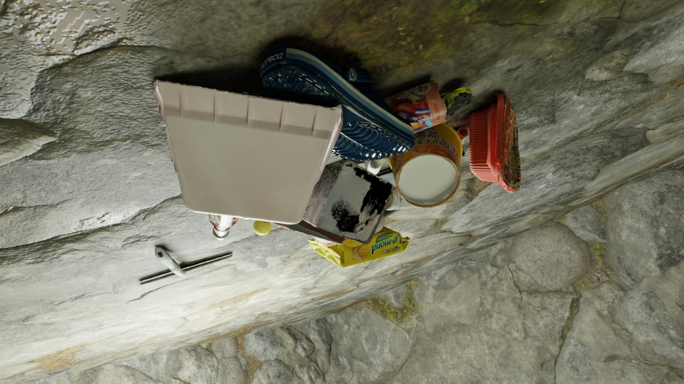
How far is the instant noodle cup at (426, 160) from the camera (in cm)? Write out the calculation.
Edge pixels: (431, 127), (430, 207)
Physical size ≈ 14.1 cm
Apparent size = √((431 - 430)² + (207 - 127)²) = 80 px
Focal length ≈ 490 px
Distance = focal length · physical size / apparent size = 490 · 14.1 / 80 = 86.4 cm
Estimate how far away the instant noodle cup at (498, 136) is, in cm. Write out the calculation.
Edge pixels: (503, 93), (505, 190)
Physical size ≈ 18.7 cm
Apparent size = √((505 - 503)² + (190 - 93)²) = 97 px
Distance = focal length · physical size / apparent size = 490 · 18.7 / 97 = 94.5 cm
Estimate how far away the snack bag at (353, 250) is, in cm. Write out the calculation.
Edge pixels: (316, 252), (408, 237)
Physical size ≈ 25.7 cm
Apparent size = √((408 - 316)² + (252 - 237)²) = 93 px
Distance = focal length · physical size / apparent size = 490 · 25.7 / 93 = 135.4 cm
